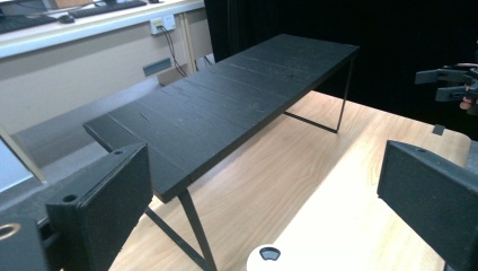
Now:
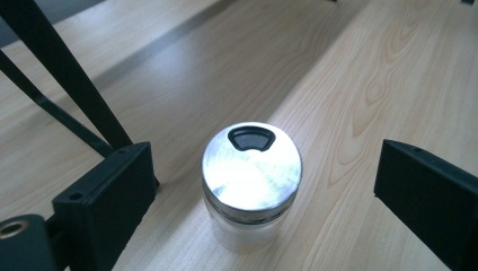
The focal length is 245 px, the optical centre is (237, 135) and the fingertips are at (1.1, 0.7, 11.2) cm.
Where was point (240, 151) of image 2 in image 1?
[264, 260]
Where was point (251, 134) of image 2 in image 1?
[270, 251]
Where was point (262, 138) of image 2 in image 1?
[275, 253]
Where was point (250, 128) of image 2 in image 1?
[270, 248]
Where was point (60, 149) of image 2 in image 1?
[158, 243]
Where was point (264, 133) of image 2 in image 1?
[276, 251]
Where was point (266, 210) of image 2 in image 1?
out of view
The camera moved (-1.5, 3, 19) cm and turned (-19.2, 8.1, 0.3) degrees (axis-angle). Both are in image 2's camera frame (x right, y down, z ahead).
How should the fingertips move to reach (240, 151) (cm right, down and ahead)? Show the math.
In image 1: (264, 260)
Lens distortion: small, but the point shifts too little to triangulate reliably
Estimated depth ≈ 15.2 cm
Right of the camera = (x − centre x) × depth / focal length = (240 − 237) × 15.2 / 245 = 0.2 cm
Down from the camera = (y − centre y) × depth / focal length = (151 − 135) × 15.2 / 245 = 1.0 cm
From the fingertips = (right, down, depth) − fingertips = (0.2, 1.0, 15.2) − (1.1, 0.7, 11.2) = (-0.9, 0.3, 4.0) cm
Between the fingers? no
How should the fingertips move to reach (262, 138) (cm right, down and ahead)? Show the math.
In image 1: (275, 253)
Lens distortion: small
Corrected for the turn = (275, 253) rotated by (19.2, -8.1, -0.3) degrees = (238, 162)
Disparity in x = 238 − 262 = -24 px
Pixels from centre = 238 − 237 = 1 px
Depth = (focal length × move right − pixels from centre × move ahead) / disparity = (245 × (-1.5) − 1 × 19) / (-24) = (-367.5 − 19) / (-24) = -386.5 / (-24) = 16.1 cm
Right of the camera = (x − centre x) × depth / focal length = (262 − 237) × 16.1 / 245 = 1.6 cm
Down from the camera = (y − centre y) × depth / focal length = (138 − 135) × 16.1 / 245 = 0.2 cm
From the fingertips = (right, down, depth) − fingertips = (1.6, 0.2, 16.1) − (1.1, 0.7, 11.2) = (0.5, -0.5, 4.9) cm
Between the fingers? no
